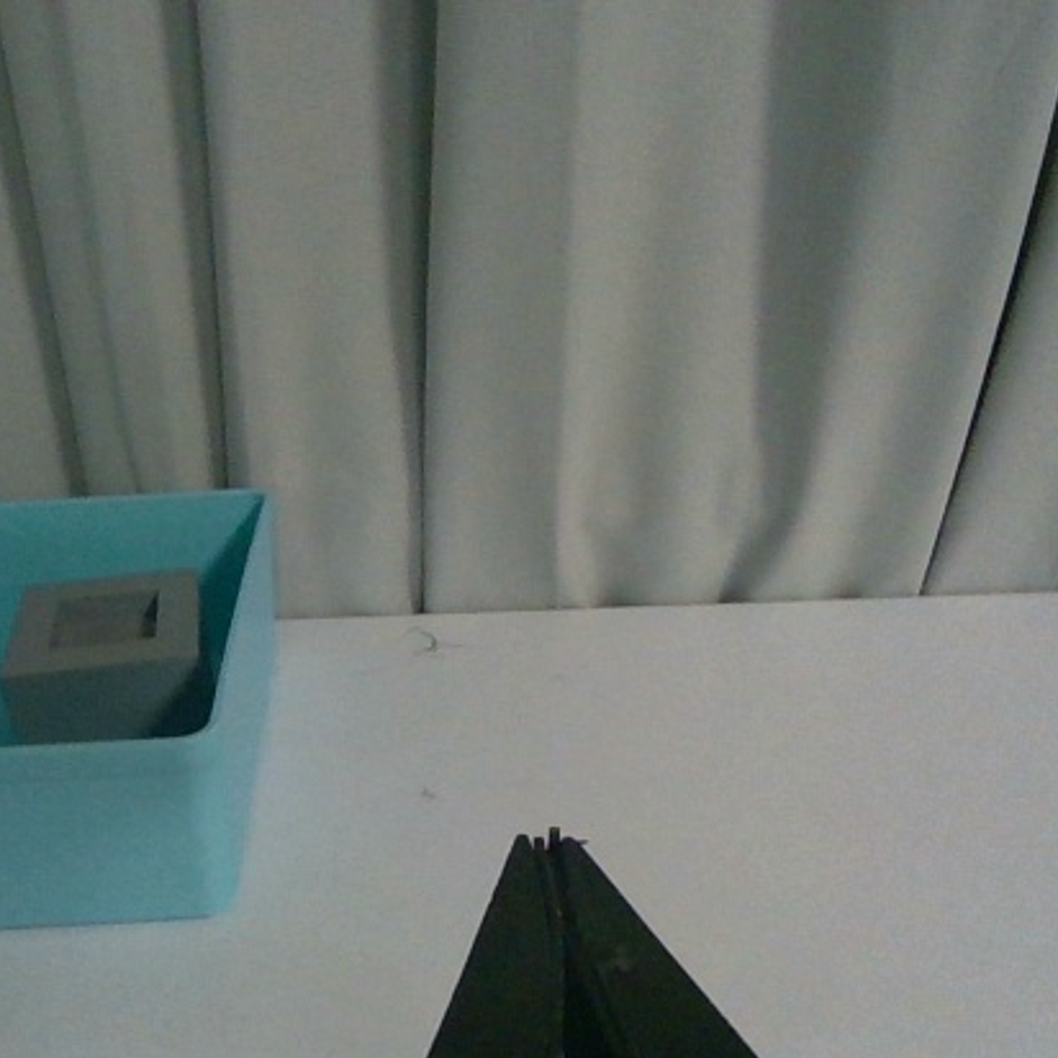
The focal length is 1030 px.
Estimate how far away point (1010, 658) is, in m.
0.595
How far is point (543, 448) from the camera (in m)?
0.590
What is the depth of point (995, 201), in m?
0.505
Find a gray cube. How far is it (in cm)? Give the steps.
Position in the image: (104, 666)
Opposite edges: (4, 664), (199, 651)
Span in pixels = sqrt((199 - 4)^2 + (664 - 651)^2) = 195 px
Physical span ≈ 8.7 cm
Depth = focal length * physical span / span in pixels = 1030 * 8.7 / 195 = 46.0 cm
